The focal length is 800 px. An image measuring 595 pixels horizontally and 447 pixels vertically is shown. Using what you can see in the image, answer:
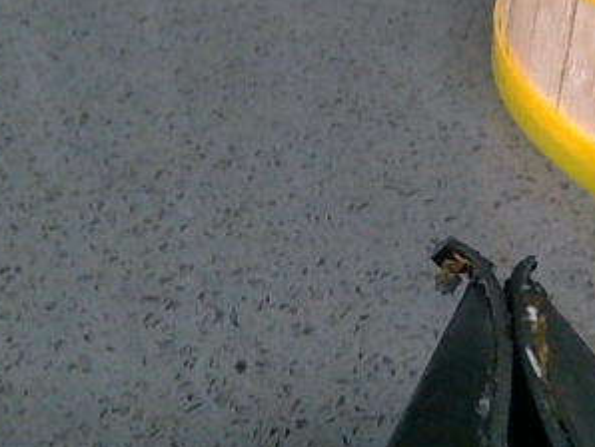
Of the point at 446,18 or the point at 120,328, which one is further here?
the point at 446,18

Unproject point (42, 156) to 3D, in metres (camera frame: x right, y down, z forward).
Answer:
(-0.070, -0.019, 0.234)

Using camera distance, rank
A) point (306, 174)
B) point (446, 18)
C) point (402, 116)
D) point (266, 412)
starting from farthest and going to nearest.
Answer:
point (446, 18), point (402, 116), point (306, 174), point (266, 412)

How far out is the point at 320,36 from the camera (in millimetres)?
287

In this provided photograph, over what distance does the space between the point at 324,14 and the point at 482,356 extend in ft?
0.787

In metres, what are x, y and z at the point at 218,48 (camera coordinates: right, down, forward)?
(-0.027, -0.061, 0.281)

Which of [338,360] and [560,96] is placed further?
[560,96]

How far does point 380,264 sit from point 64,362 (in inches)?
2.84

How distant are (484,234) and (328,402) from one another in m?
0.064

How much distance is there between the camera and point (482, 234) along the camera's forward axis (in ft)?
0.660

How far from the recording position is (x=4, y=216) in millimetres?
215

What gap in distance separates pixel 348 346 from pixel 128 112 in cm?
11.4

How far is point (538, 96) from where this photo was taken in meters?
0.222

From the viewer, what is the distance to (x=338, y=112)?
247 mm

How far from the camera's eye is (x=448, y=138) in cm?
23.5

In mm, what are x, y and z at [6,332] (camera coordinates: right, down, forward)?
(-61, 23, 185)

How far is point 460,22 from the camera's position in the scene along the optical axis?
0.963ft

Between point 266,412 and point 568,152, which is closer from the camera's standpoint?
point 266,412

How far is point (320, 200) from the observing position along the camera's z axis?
21.4cm

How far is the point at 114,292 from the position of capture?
0.630ft

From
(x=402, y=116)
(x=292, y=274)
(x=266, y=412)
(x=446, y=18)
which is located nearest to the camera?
(x=266, y=412)

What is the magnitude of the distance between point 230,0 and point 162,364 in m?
0.179

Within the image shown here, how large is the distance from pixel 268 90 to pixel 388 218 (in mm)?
74
